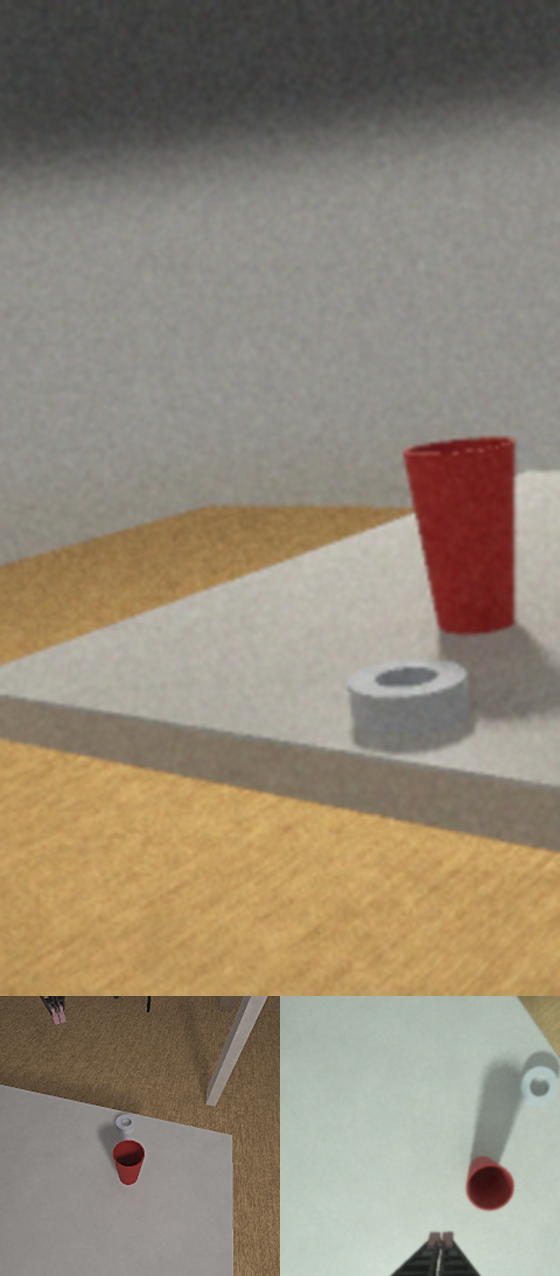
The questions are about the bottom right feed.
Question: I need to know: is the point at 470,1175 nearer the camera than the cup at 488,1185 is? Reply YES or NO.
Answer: YES.

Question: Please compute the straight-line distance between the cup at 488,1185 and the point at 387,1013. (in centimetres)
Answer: It comes to 30.9 cm.

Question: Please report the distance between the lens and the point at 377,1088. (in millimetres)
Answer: Roughly 553 mm.

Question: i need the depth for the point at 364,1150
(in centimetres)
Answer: Estimated at 56.7 cm.

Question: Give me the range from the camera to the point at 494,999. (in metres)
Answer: Its depth is about 0.520 m.

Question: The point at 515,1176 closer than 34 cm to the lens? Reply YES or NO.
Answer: NO.

